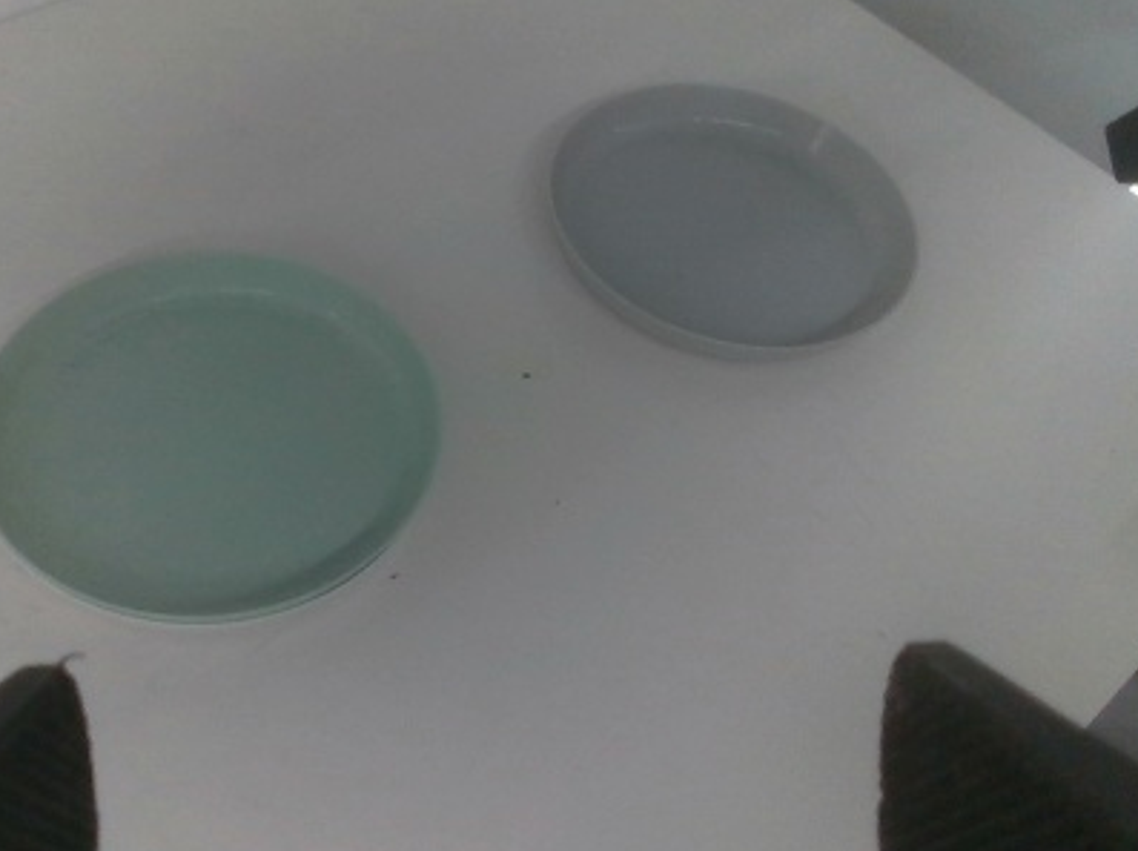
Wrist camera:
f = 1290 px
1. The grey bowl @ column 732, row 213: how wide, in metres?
0.177 m
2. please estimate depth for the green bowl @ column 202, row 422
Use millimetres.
543 mm
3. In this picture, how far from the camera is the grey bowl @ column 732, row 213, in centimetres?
65.6 cm
